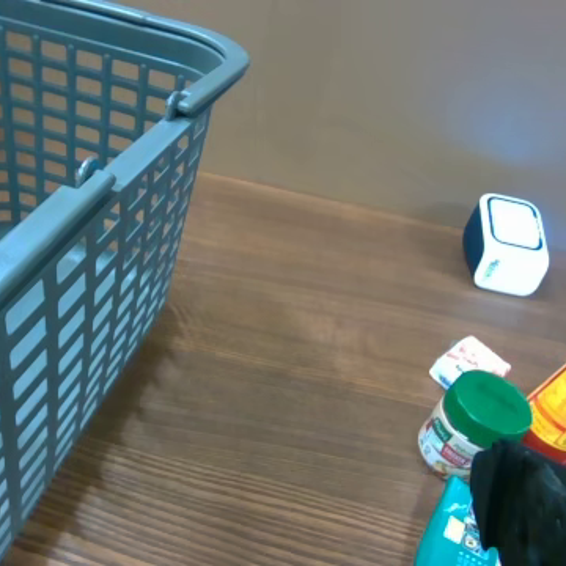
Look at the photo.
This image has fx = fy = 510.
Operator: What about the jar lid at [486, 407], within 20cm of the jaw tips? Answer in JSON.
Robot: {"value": false}
